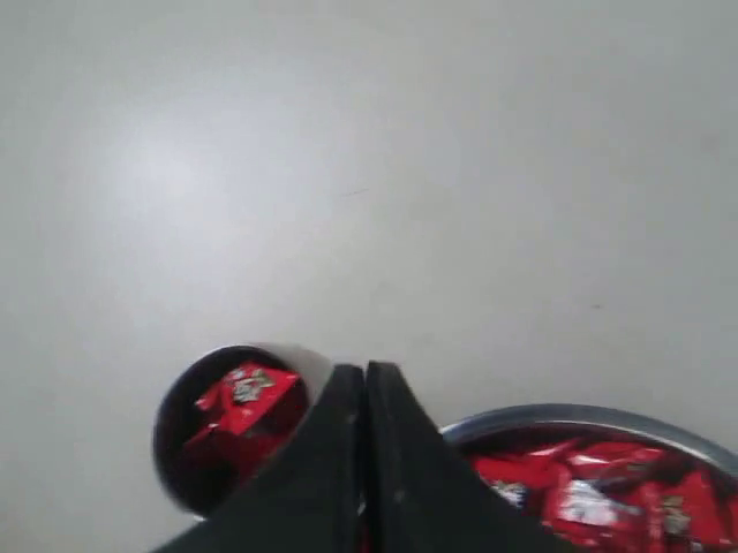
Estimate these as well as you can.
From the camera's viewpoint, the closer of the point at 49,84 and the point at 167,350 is the point at 167,350.
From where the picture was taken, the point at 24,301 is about 35.1cm away.
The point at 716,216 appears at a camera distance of 27.5cm.
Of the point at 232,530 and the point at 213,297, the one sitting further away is the point at 213,297.
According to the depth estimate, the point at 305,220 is 32.3cm from the camera.
